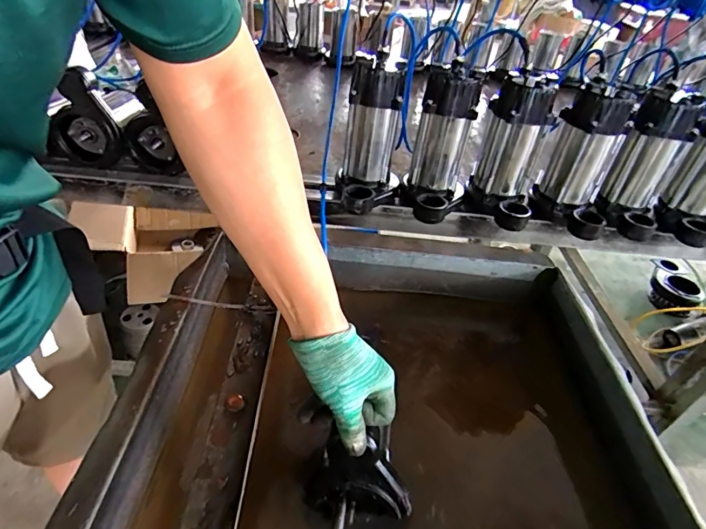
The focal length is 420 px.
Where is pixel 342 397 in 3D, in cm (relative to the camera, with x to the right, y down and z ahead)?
(-1.0, 12.6, 40.0)

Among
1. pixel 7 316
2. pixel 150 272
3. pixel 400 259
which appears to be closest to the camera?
pixel 7 316

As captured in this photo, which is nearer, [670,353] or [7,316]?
[7,316]

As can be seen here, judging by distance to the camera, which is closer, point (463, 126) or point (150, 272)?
point (463, 126)

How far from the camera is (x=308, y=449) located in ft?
1.766

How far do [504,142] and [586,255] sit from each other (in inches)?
65.01

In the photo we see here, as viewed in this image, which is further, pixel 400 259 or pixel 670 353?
pixel 670 353

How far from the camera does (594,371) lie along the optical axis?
1.861 feet

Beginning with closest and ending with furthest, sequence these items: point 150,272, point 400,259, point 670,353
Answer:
point 400,259 < point 150,272 < point 670,353

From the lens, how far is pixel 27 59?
224 mm

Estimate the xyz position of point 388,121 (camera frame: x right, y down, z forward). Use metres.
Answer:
(0.059, -0.240, 0.711)

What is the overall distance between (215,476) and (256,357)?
13.7 cm

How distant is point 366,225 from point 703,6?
2.801 feet

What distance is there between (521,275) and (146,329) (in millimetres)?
1111

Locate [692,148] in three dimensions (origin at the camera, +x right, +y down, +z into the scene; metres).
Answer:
(0.621, -0.213, 0.774)

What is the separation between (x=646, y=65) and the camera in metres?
1.529

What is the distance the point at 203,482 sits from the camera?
37.6cm

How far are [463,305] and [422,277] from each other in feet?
0.419

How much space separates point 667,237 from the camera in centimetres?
79.7

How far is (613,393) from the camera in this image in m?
0.533

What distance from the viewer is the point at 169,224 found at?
1.575 meters

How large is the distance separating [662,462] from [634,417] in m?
0.053

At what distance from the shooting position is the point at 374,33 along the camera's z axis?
1.373 meters
